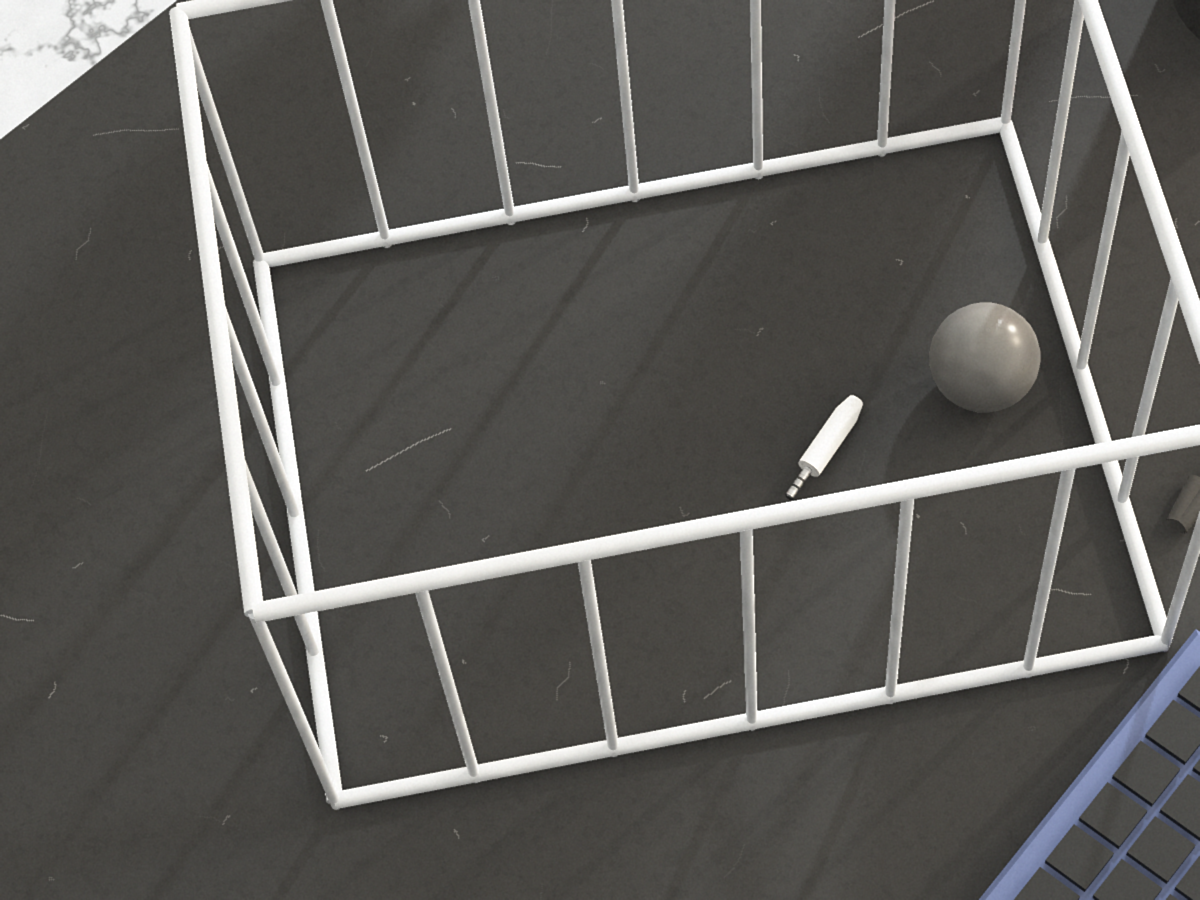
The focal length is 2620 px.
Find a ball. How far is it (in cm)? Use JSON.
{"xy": [984, 357], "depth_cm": 93.0}
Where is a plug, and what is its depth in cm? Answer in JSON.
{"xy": [826, 442], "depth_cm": 95.0}
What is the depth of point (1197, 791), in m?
0.870
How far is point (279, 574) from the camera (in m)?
0.866
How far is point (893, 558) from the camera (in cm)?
93.6
